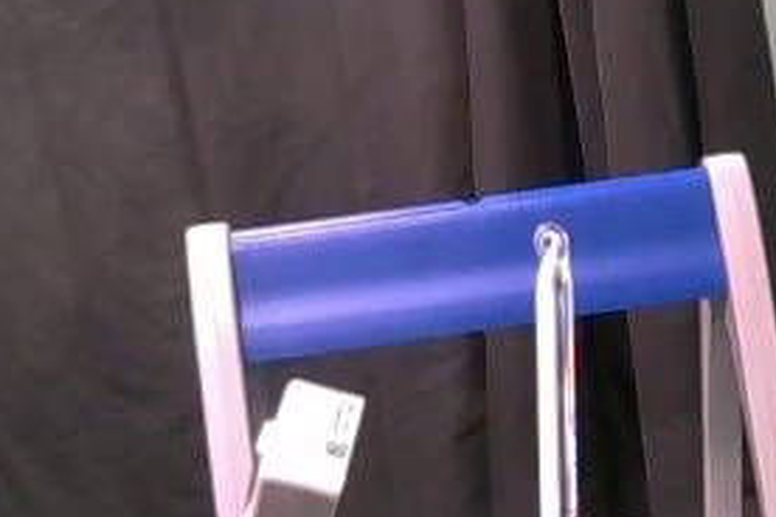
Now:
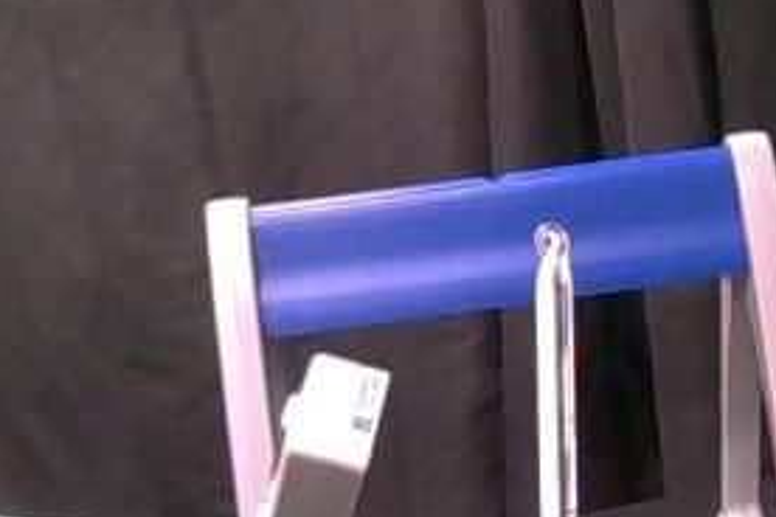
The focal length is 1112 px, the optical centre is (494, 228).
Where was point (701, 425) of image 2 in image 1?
[685, 445]
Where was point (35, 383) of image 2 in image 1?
[18, 410]
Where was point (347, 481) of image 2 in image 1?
[322, 507]
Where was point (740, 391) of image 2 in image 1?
[721, 412]
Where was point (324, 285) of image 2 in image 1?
[305, 309]
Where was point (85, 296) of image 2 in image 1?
[69, 321]
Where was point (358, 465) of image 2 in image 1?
[333, 490]
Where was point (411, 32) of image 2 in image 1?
[394, 55]
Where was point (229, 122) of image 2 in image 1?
[212, 146]
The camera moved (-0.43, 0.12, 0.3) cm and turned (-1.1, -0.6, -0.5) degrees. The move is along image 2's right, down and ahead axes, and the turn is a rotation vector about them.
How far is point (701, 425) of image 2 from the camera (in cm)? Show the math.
In image 1: (685, 445)
Lens distortion: small
Corrected for the turn = (685, 445) rotated by (1.1, 0.6, 0.5) degrees = (695, 425)
Parallax in x = 695 - 701 = -6 px, too small to triangulate
Depth by eye ≈ 95.1 cm
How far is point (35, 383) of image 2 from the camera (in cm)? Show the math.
In image 1: (18, 410)
Lens distortion: small
Corrected for the turn = (18, 410) rotated by (1.1, 0.6, 0.5) degrees = (32, 383)
Parallax in x = 32 - 35 = -3 px, too small to triangulate
Depth by eye ≈ 135.6 cm
